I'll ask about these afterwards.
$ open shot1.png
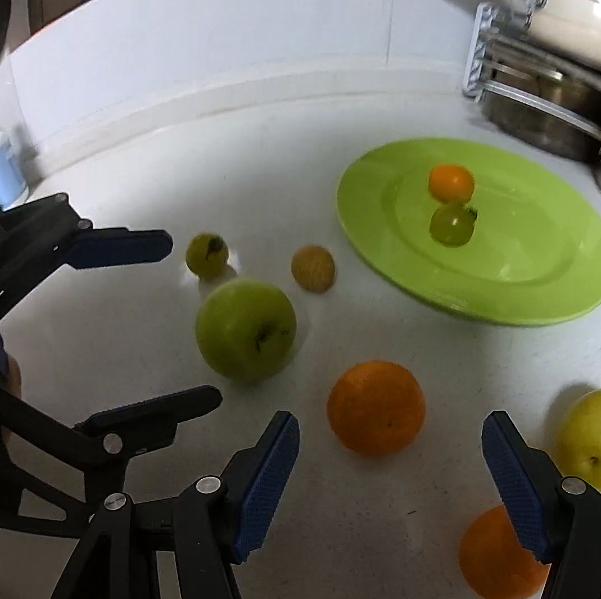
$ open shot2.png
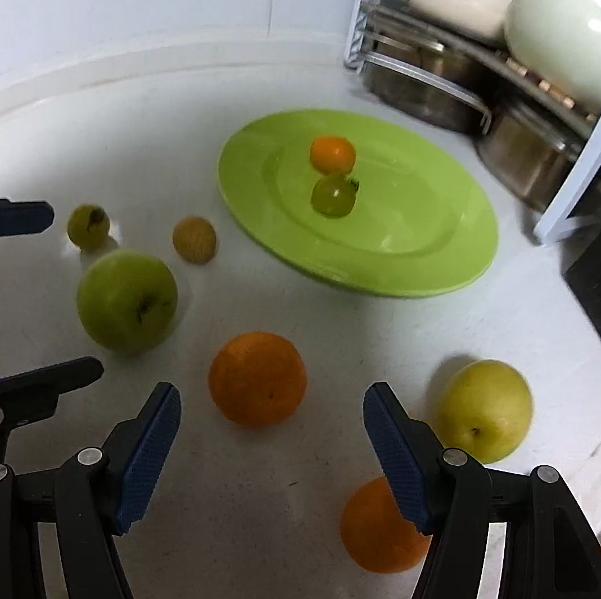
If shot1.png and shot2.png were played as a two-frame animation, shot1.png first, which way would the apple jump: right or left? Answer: left
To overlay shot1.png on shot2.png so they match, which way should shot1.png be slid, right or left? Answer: left
